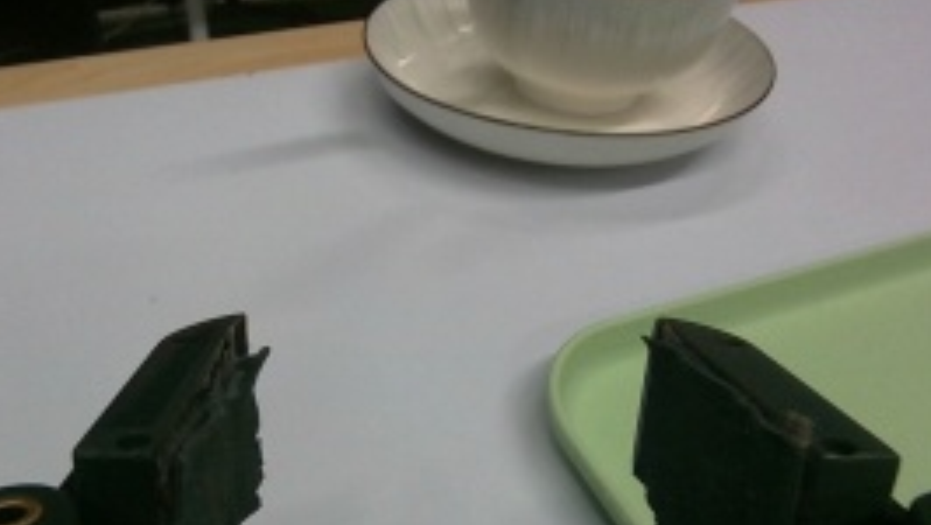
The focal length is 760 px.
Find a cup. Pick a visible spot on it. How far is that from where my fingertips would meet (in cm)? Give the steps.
Where the fingertips would meet: pixel (443, 401), depth ~ 11.4 cm
Cup: pixel (603, 5), depth ~ 27.8 cm
Ahead = object depth - fingertip depth = 27.8 - 11.4 = 16.4 cm
Right of the fingertips ~ 7.3 cm
Down from the fingertips ~ -13.4 cm
Distance = sqrt(ahead**2 + right**2 + down**2) = sqrt(16.4**2 + 7.3**2 + (-13.4)**2) = 22.4 cm
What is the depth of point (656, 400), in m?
0.099
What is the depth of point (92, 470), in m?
0.071
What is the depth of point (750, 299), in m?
0.247
